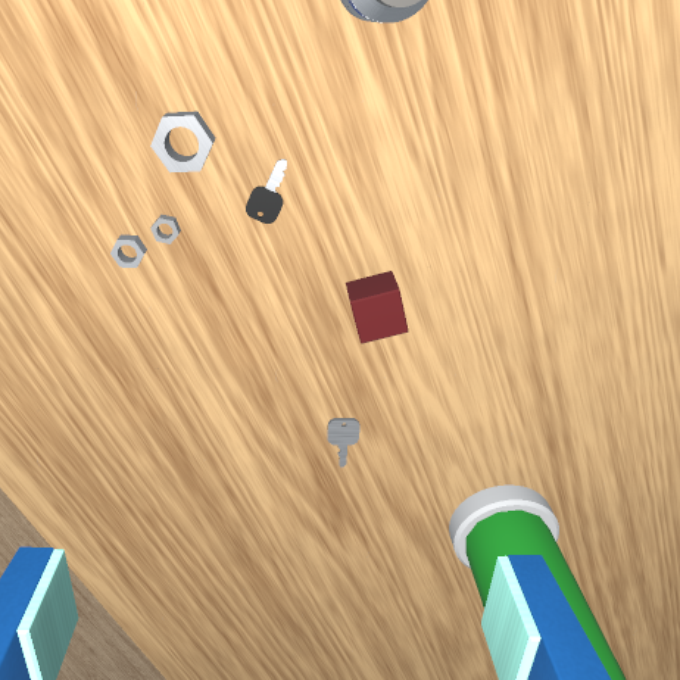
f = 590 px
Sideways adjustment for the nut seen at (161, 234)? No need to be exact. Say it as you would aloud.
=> left: eighty-four millimetres
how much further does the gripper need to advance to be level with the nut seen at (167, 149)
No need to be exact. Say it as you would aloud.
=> two hundred seventy-eight millimetres
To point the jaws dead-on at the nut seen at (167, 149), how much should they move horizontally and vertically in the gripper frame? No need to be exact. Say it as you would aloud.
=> left: seventy-three millimetres and up: thirty-eight millimetres
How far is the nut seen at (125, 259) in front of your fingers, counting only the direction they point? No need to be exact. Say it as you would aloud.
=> two hundred eighty-seven millimetres
